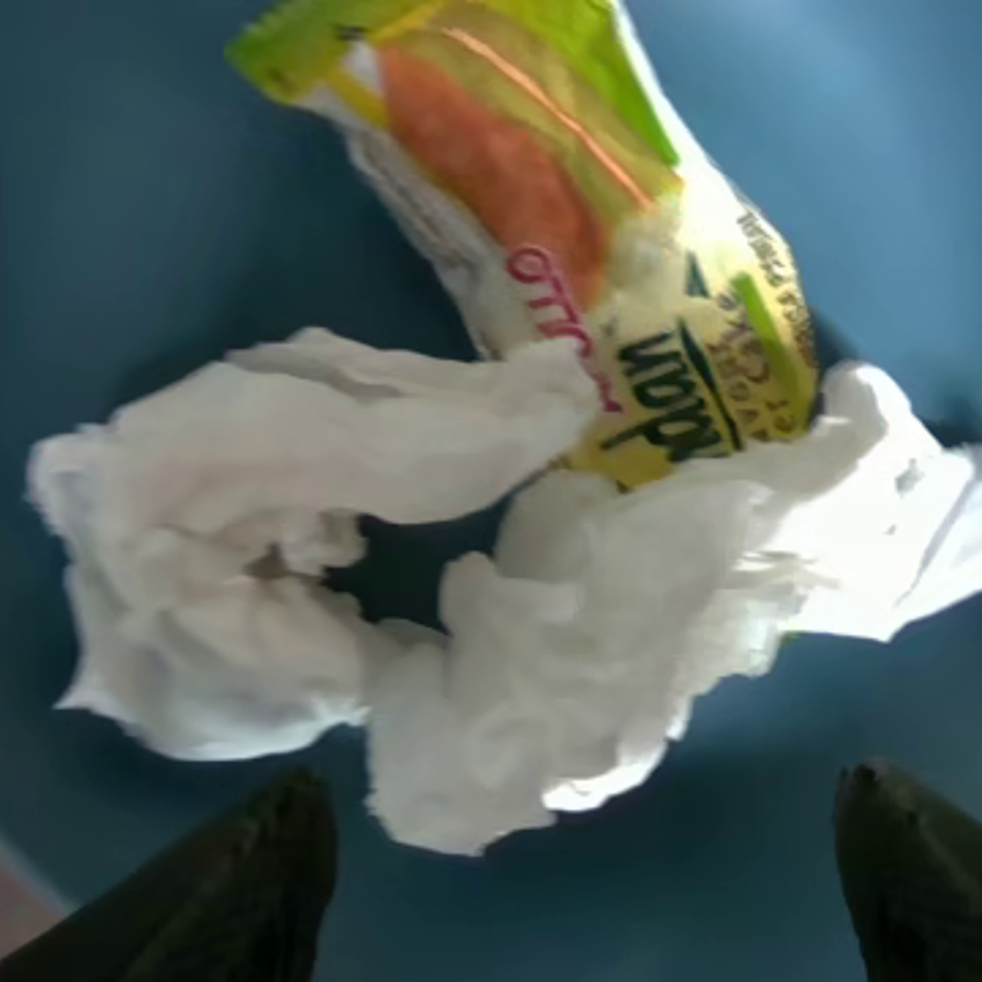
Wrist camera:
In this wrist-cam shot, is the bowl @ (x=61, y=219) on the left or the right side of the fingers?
left
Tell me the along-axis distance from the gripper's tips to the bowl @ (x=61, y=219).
70 millimeters
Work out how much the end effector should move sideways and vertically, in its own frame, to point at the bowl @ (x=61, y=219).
80 millimeters left / 50 millimeters up
